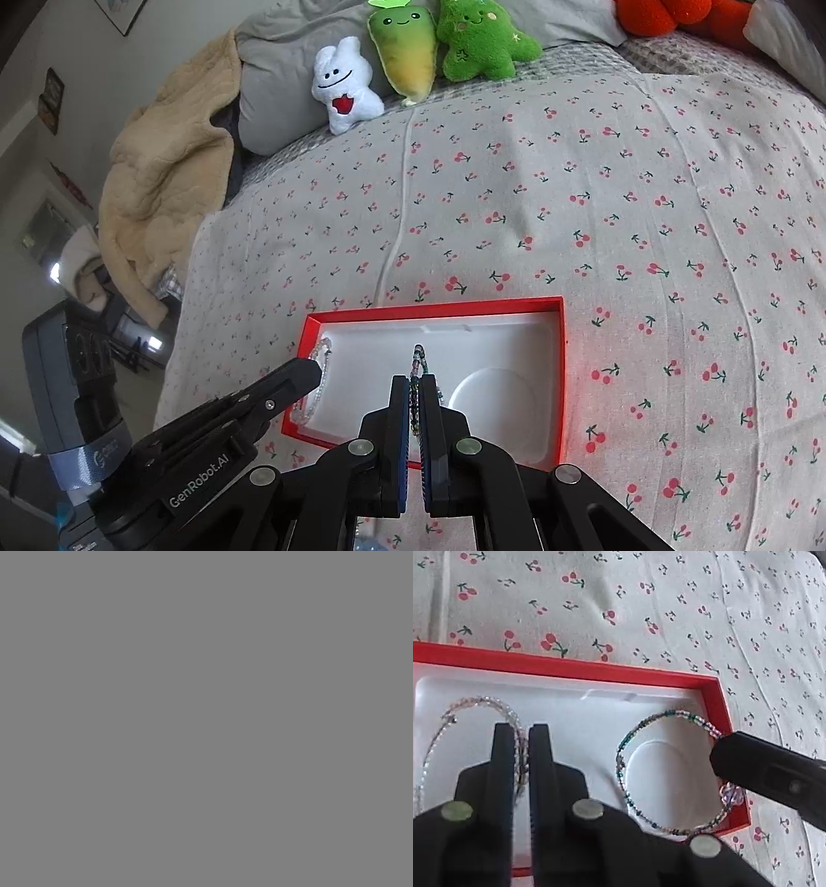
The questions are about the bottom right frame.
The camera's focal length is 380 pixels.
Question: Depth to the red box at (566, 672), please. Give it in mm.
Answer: ~179 mm

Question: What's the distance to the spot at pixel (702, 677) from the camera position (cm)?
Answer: ~22.2 cm

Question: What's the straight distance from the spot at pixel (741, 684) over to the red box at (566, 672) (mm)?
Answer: ~220 mm

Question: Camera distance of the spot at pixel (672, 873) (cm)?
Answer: ~7.4 cm

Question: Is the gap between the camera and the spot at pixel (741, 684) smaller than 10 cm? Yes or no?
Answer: no

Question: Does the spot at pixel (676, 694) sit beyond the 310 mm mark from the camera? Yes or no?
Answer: no

